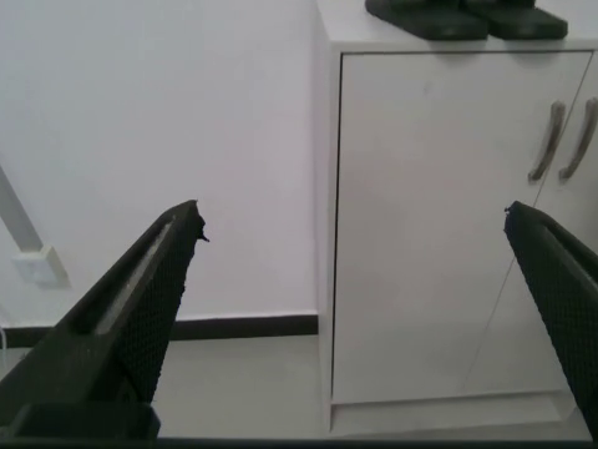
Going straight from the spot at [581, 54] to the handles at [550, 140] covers 6 centimeters.
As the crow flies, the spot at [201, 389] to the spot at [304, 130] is 44 centimeters.
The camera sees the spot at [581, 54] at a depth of 28 centimeters.
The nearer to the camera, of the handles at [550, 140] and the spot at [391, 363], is the handles at [550, 140].
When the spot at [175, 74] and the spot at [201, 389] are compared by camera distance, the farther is the spot at [201, 389].
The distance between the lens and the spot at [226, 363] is 69 centimeters.
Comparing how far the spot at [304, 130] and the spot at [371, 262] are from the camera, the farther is the spot at [304, 130].
